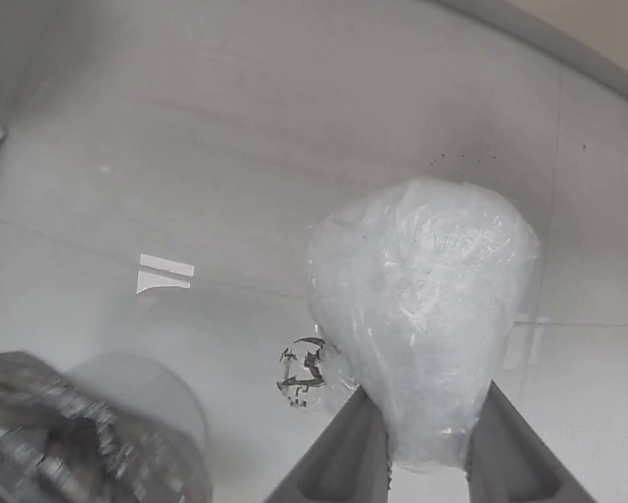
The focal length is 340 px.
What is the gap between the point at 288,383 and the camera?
41.7 centimetres

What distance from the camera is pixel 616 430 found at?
458mm

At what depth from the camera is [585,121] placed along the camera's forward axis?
16.29 inches

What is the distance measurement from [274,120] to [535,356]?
0.503 meters

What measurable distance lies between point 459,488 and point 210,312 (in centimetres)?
44.5

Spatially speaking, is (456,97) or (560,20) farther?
(456,97)

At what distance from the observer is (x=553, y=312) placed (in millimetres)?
431

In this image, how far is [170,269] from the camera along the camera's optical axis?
1.318 feet

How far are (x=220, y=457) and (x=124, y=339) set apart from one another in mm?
186

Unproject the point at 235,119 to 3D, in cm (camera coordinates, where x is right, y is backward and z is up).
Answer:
(-10.0, -39.2, 15.3)

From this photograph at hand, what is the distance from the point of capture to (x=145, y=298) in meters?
0.403

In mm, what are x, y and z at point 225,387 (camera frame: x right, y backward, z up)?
(-113, -414, -165)

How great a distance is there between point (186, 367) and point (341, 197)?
279mm

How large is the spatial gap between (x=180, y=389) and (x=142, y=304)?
0.109m

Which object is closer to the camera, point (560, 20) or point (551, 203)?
point (560, 20)

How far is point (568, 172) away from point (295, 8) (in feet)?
1.584

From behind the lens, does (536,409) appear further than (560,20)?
Yes

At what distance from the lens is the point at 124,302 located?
40.2 cm

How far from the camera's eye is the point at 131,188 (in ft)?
1.290

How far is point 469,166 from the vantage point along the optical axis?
1.342 ft

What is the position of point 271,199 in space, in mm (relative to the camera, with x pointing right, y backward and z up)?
(-50, -401, 59)
